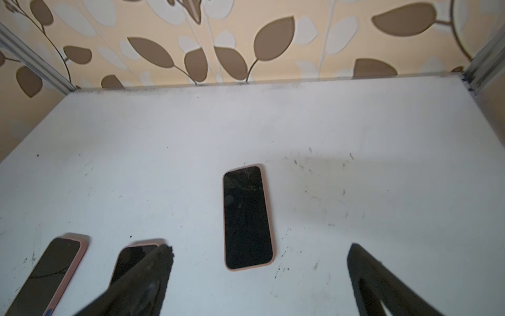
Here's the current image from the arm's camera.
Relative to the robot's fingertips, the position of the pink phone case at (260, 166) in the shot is higher.
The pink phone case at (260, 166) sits 24.3 cm from the gripper's fingertips.
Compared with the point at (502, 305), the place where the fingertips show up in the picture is higher.
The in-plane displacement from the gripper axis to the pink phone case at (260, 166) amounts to 0.7 cm right and 8.3 cm down.
